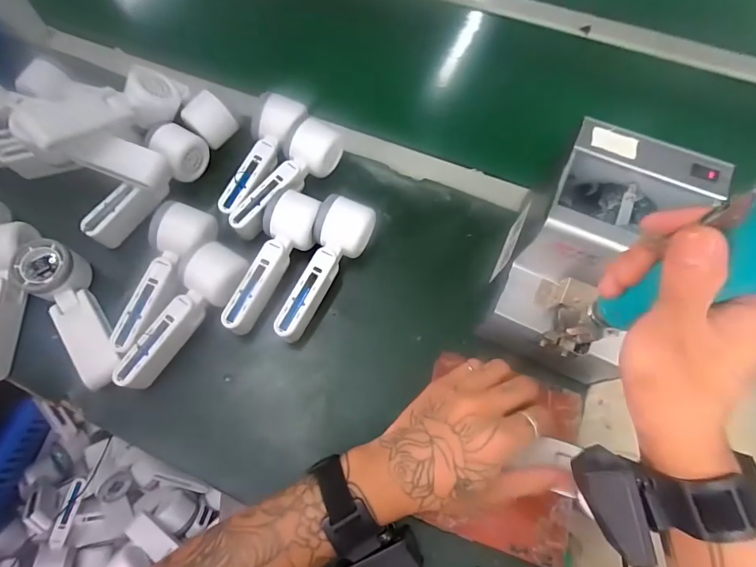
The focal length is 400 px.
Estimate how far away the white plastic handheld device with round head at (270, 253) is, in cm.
43.3
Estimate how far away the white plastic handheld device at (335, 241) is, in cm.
42.9
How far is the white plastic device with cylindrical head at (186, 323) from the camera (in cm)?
41.5
